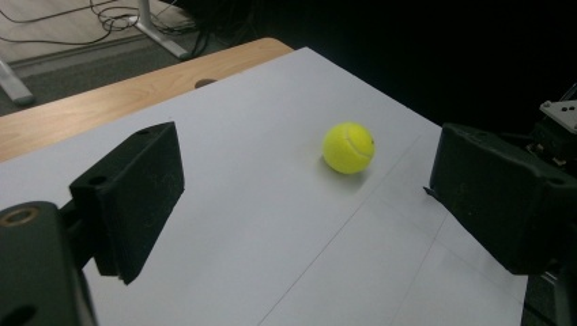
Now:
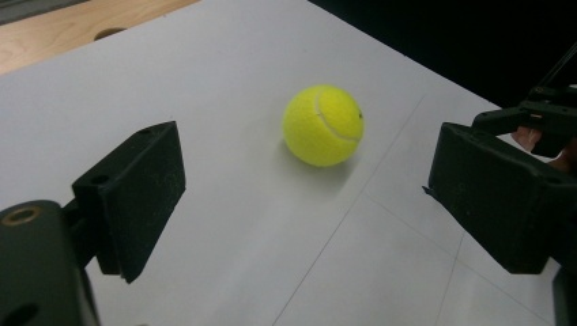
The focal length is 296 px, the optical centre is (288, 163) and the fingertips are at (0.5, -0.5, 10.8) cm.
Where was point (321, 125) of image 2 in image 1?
[348, 145]
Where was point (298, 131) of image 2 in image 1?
[333, 148]
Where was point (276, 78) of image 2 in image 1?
[315, 118]
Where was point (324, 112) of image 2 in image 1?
[350, 137]
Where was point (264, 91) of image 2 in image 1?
[307, 126]
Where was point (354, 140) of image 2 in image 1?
[368, 157]
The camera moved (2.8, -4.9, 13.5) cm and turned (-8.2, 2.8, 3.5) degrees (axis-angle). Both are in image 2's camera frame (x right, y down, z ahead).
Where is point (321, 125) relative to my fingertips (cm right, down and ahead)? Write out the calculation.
In image 1: (348, 145)
Lens distortion: small
Corrected for the turn = (348, 145) rotated by (8.2, -2.8, -3.5) degrees = (332, 99)
Parallax in y = 99 - 125 = -26 px
Pixels from centre = 99 - 163 = -64 px
Depth = (focal length * move down - pixels from centre * move ahead) / parallax = (296 * (-4.9) - (-64) * 13.5) / (-26) = (-1450.4 - (-864)) / (-26) = -586.4 / (-26) = 22.6 cm
Right of the camera = (x - centre x) * depth / focal length = (321 - 288) * 22.6 / 296 = 2.5 cm
Down from the camera = (y - centre y) * depth / focal length = (125 - 163) * 22.6 / 296 = -2.9 cm
From the fingertips = (right, down, depth) - fingertips = (2.5, -2.9, 22.6) - (0.5, -0.5, 10.8) = (2.0, -2.4, 11.8) cm
Between the fingers? no
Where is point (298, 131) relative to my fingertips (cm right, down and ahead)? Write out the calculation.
In image 1: (333, 148)
Lens distortion: small
Corrected for the turn = (333, 148) rotated by (8.2, -2.8, -3.5) degrees = (317, 103)
Parallax in y = 103 - 131 = -28 px
Pixels from centre = 103 - 163 = -60 px
Depth = (focal length * move down - pixels from centre * move ahead) / parallax = (296 * (-4.9) - (-60) * 13.5) / (-28) = (-1450.4 - (-810)) / (-28) = -640.4 / (-28) = 22.9 cm
Right of the camera = (x - centre x) * depth / focal length = (298 - 288) * 22.9 / 296 = 0.8 cm
Down from the camera = (y - centre y) * depth / focal length = (131 - 163) * 22.9 / 296 = -2.5 cm
From the fingertips = (right, down, depth) - fingertips = (0.8, -2.5, 22.9) - (0.5, -0.5, 10.8) = (0.3, -2.0, 12.1) cm
Between the fingers? no
